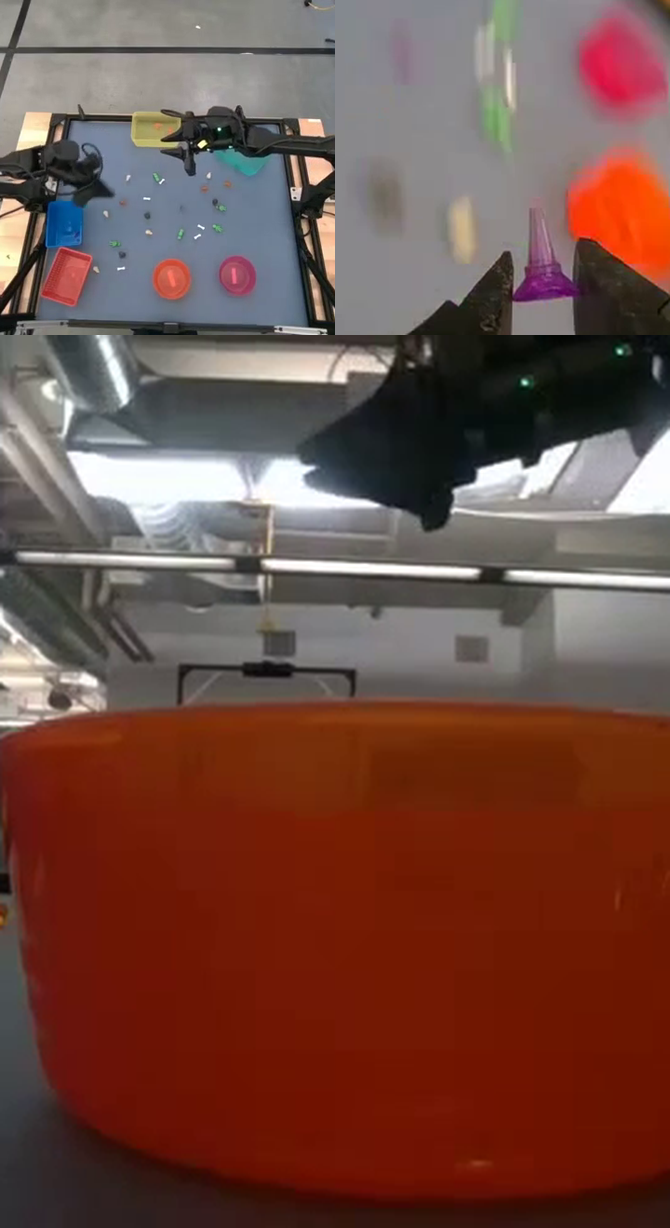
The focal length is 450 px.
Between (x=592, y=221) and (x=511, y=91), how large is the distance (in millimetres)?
141

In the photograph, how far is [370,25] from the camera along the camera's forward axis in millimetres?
348

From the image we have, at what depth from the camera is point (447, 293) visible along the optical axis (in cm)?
30.0

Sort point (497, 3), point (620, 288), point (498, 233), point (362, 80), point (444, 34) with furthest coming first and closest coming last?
point (497, 3)
point (444, 34)
point (498, 233)
point (362, 80)
point (620, 288)

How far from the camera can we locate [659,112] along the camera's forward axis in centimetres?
61.1

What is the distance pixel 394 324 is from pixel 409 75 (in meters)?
0.188

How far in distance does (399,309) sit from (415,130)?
0.429 ft

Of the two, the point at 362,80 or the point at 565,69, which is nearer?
the point at 362,80

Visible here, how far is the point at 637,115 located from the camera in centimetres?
56.9

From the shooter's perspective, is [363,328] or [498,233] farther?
[498,233]

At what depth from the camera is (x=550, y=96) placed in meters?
0.464

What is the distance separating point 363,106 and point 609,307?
27.6cm

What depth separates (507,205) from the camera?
1.208 feet

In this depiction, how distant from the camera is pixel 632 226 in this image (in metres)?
0.428

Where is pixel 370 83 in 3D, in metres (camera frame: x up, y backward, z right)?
(0.061, -0.326, -0.096)

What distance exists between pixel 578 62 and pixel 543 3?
0.255 feet

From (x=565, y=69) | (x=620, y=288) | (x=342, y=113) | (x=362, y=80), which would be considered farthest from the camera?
(x=565, y=69)

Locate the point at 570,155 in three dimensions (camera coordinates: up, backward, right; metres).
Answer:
(0.011, -0.448, 0.066)

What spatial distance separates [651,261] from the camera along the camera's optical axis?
16.50 inches

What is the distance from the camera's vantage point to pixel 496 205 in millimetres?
360

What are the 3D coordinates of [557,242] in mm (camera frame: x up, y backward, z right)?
(-65, -390, 47)

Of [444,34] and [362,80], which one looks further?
[444,34]

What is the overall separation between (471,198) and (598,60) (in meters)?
0.244
